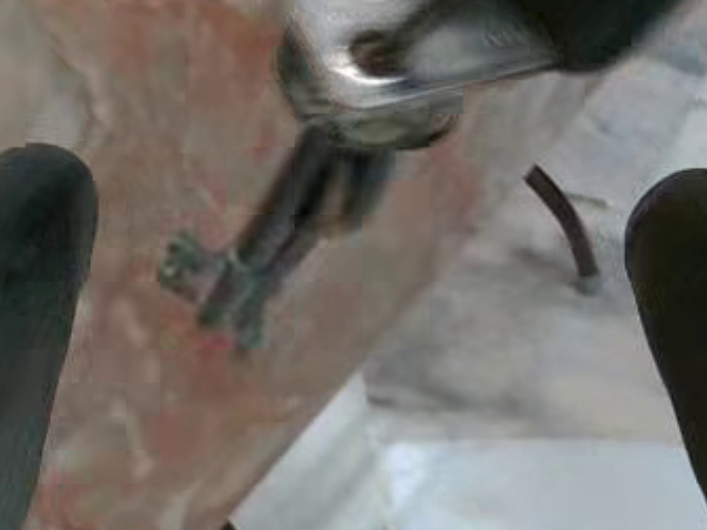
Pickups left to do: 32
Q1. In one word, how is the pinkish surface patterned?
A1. Mottled

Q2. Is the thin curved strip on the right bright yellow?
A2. No, the thin curved strip is dark brown.

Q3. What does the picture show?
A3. A blurry close-up between two dark gripper fingers shows a shiny metal piece and a dark shaft with greenish ends over a pinkish surface, with a pale grey and white area beside it.

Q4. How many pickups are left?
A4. There are 32 pickups left.

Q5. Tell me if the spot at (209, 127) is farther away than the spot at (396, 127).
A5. Yes

